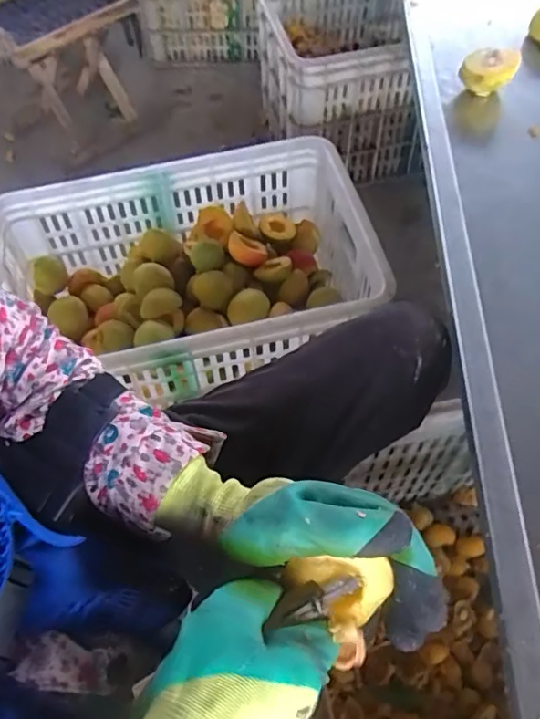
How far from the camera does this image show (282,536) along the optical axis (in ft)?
0.904

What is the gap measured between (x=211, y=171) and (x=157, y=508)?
26.33 inches

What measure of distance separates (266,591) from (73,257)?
2.551ft

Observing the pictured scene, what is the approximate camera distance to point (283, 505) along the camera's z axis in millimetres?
283

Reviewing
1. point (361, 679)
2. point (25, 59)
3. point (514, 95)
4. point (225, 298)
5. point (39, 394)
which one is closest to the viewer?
point (39, 394)

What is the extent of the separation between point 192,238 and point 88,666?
29.59 inches

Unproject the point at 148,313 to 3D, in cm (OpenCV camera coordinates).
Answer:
(-18.2, -6.2, 80.6)

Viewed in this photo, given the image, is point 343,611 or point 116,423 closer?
point 343,611

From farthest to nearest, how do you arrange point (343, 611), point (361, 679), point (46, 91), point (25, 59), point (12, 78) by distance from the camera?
point (12, 78) → point (46, 91) → point (25, 59) → point (361, 679) → point (343, 611)

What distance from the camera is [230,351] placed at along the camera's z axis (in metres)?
0.683

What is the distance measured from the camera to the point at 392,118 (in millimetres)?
1131

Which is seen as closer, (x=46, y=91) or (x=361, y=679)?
(x=361, y=679)

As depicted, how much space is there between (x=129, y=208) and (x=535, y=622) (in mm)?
793

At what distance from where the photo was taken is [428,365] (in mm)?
439

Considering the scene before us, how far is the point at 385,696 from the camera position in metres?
0.619

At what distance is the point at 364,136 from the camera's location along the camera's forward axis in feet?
3.818

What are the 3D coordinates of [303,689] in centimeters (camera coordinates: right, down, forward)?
(1.6, 15.8, 23.9)

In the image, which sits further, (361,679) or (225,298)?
(225,298)

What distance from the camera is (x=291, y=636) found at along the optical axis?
25.9 centimetres

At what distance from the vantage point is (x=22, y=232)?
855 mm

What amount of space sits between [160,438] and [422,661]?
0.502 meters

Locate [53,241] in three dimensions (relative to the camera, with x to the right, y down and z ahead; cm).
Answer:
(-35.3, -18.4, 89.2)

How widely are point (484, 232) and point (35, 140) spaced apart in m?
1.468
